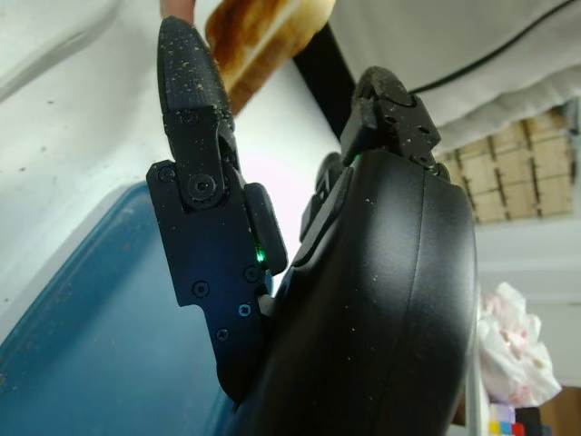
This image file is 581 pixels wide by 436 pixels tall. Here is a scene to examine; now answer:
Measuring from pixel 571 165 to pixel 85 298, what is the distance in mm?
4091

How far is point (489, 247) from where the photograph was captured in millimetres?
3530

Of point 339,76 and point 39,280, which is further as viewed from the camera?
point 339,76

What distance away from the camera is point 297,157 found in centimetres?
37.0

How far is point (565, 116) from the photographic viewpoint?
2616 mm

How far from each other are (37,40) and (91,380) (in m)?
0.211

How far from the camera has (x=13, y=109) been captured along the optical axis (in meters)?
0.153

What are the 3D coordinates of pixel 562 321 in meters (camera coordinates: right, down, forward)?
(3.059, 1.171, 2.854)

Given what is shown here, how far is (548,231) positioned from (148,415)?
4350 mm

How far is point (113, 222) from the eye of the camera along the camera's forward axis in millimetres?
181

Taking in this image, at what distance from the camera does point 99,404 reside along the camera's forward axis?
15.6cm

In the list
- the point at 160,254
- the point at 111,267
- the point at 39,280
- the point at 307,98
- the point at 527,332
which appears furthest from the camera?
the point at 527,332

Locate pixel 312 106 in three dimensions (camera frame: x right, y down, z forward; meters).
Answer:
(0.050, -0.168, 0.431)

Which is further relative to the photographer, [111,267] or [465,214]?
[111,267]

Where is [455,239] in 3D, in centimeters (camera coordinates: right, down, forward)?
(4.4, 0.7, 6.9)

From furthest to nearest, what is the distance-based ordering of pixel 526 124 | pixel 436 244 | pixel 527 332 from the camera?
pixel 526 124, pixel 527 332, pixel 436 244

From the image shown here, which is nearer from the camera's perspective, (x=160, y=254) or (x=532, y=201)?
(x=160, y=254)

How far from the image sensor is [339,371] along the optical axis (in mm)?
54

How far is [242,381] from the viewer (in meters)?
0.069

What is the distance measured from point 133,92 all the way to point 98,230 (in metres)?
0.112

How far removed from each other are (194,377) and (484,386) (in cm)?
140.6

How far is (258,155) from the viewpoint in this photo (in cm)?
30.9
